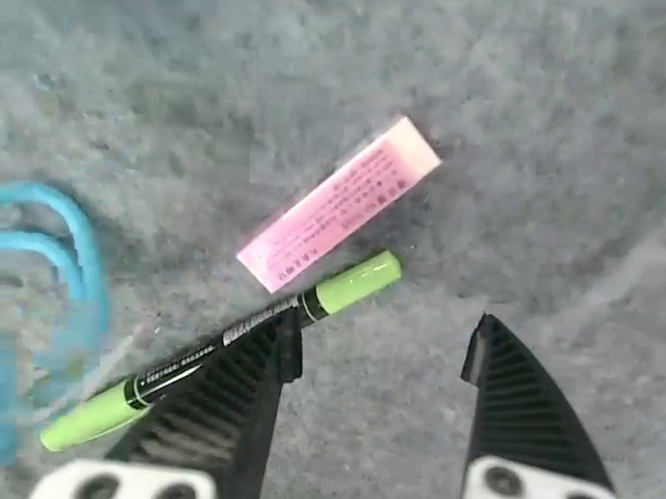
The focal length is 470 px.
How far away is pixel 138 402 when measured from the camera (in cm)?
16.1

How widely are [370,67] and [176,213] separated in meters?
0.072

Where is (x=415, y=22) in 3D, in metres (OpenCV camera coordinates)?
(0.019, -0.059, 0.122)

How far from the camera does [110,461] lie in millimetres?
74

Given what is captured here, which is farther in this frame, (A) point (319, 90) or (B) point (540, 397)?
(A) point (319, 90)

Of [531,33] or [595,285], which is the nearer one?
[531,33]

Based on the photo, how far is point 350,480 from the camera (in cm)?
18.3

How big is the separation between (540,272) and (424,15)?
84mm

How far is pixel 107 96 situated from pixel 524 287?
0.136 metres

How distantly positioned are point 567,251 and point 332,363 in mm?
85

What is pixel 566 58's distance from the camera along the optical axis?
125mm

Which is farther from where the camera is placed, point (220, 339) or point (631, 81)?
point (220, 339)

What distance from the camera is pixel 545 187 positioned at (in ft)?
0.452

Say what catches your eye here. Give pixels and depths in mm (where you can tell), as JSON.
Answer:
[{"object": "green marker", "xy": [354, 284], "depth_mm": 144}, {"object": "blue cord", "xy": [62, 260]}, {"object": "pink eraser", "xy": [338, 203], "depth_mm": 131}]

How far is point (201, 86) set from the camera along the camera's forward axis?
13.0cm

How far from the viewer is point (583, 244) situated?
0.472 ft

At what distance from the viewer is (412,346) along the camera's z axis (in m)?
0.160

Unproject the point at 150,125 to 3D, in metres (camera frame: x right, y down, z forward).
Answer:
(-0.054, -0.035, 0.134)
